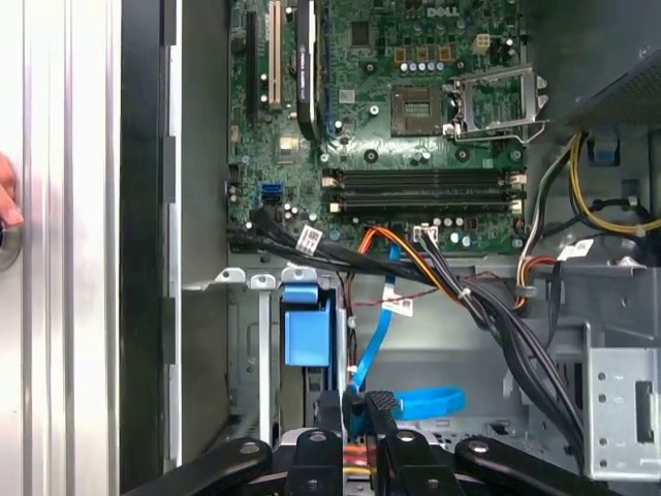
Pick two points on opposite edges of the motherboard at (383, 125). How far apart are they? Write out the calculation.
True span ~ 23.5 cm
Edges: (231, 122), (520, 128)
Apparent span = sqrt((520 - 231)**2 + (128 - 122)**2) = 289 px
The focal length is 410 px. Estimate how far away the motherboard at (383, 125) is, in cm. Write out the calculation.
Depth = focal length * true span / apparent span = 410 * 23.5 / 289 = 33.3 cm
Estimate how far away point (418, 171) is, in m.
0.330
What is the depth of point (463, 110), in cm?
33.1
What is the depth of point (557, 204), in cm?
34.0
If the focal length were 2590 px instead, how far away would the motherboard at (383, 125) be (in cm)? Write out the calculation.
Depth = focal length * true span / apparent span = 2590 * 23.5 / 289 = 210.6 cm
